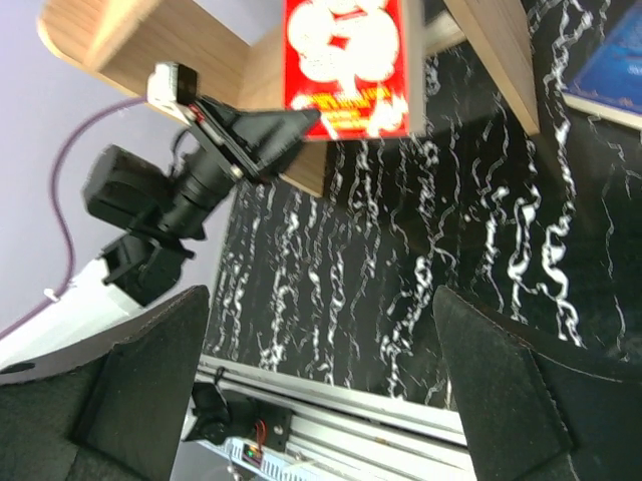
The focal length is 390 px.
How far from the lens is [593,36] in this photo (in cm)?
50.0

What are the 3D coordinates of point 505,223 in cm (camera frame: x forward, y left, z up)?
(50.8, -23.4, 2.7)

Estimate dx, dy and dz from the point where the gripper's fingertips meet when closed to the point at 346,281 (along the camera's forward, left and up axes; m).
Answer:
(0.511, -0.038, -0.041)

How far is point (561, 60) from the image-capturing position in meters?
0.519

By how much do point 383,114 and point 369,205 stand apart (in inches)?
13.02

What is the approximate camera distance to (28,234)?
72.4cm

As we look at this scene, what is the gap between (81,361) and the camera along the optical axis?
8.0 centimetres

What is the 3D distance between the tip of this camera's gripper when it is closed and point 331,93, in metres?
0.267

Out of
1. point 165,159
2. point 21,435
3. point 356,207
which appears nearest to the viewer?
point 21,435

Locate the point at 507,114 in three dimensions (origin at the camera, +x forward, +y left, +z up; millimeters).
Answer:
(549, -256, 183)

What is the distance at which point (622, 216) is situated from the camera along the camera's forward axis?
0.424 meters

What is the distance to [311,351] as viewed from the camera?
66.8cm

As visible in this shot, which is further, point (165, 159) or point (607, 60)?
point (165, 159)

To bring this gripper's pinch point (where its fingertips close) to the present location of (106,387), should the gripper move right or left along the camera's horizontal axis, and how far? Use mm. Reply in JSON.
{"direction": "left", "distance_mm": 44}

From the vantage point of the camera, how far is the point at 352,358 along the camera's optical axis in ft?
1.996

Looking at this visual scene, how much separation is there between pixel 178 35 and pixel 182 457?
80.3cm

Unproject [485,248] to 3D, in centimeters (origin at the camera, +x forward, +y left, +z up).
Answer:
(51.7, -21.1, -0.4)

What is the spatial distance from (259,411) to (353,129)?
0.543m

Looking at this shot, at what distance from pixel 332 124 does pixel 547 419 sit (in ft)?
1.086

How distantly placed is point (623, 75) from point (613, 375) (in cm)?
51.6

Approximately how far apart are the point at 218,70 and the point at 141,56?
122 millimetres

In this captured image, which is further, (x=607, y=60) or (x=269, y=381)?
(x=269, y=381)

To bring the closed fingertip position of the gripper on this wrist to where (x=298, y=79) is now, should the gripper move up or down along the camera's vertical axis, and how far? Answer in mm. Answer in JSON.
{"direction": "up", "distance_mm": 177}

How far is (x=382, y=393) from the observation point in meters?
0.557

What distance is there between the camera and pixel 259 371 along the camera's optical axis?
0.741 m

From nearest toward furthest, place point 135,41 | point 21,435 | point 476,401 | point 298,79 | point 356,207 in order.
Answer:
1. point 21,435
2. point 476,401
3. point 298,79
4. point 135,41
5. point 356,207

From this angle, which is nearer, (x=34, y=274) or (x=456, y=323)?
(x=456, y=323)
